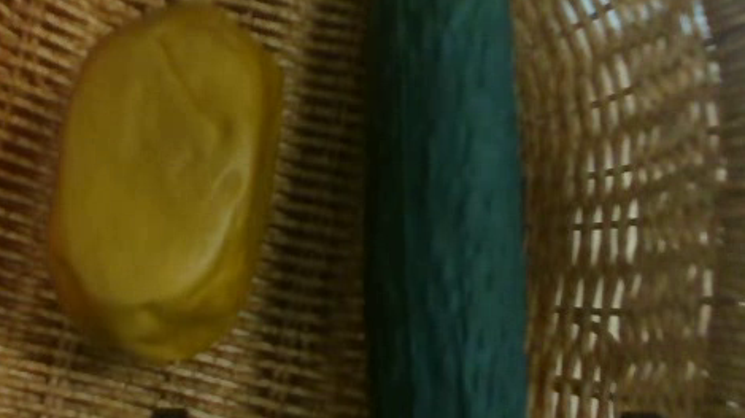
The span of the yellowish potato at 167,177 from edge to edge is 5 centimetres.
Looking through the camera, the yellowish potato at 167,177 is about 22 centimetres away.
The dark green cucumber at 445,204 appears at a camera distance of 22 centimetres.
